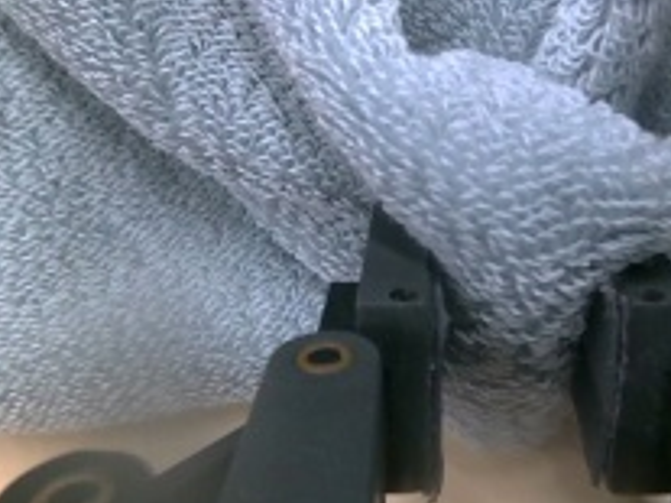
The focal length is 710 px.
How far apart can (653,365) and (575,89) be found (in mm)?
37

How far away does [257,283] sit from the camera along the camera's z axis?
0.431 ft

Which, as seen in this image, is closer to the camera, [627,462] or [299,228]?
[627,462]

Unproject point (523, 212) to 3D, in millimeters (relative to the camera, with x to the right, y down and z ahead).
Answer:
(22, -4, 79)

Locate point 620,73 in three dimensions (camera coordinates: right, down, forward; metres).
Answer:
(0.038, -0.023, 0.087)

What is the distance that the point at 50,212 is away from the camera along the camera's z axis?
0.131m

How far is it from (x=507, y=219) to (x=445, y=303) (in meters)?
0.015

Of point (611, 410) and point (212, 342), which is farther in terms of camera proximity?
point (212, 342)

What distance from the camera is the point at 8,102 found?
0.405 feet

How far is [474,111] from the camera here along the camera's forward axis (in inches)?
3.27

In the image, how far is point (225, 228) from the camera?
0.444ft

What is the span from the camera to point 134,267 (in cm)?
13.2

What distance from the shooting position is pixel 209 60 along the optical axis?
0.107 metres

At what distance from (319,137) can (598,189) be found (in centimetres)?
4.6

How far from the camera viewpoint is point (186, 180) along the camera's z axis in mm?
137

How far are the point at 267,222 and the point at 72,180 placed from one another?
37 mm

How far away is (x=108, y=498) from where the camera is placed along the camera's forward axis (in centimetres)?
6.7

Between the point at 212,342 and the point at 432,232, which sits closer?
the point at 432,232

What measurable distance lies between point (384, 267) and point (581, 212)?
24 mm

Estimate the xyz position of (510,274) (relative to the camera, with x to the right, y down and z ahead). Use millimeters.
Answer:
(21, 3, 81)
